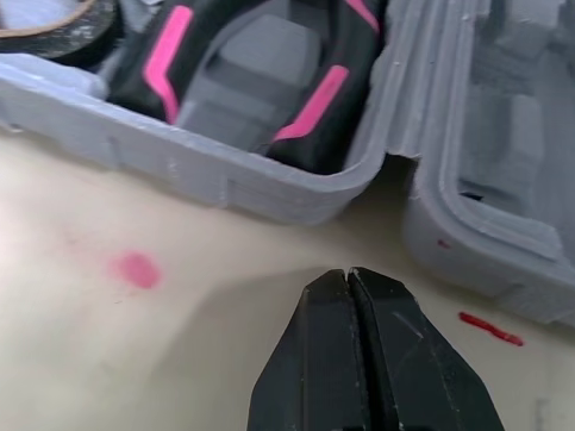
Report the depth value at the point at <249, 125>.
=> About 11.5 cm.
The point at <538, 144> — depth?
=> About 12.1 cm.
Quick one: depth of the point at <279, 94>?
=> About 12.1 cm.
